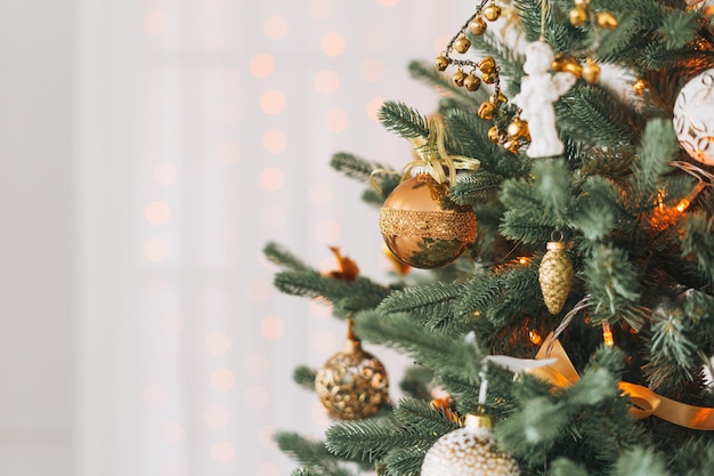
The depth of the white angel figurine at (x=542, y=99) is 0.765 m.
A straight line from point (x=472, y=325) to the small gold glitter ornament at (x=353, y=381) would be 0.207 m long.
Between the small gold glitter ornament at (x=353, y=381) and the gold ball ornament at (x=426, y=224), the one that lies farther from the camera is the small gold glitter ornament.
The depth of the gold ribbon at (x=432, y=156) is 0.890 m.
Relative to the camera, point (x=418, y=343) sits at a depth of 0.734 m.
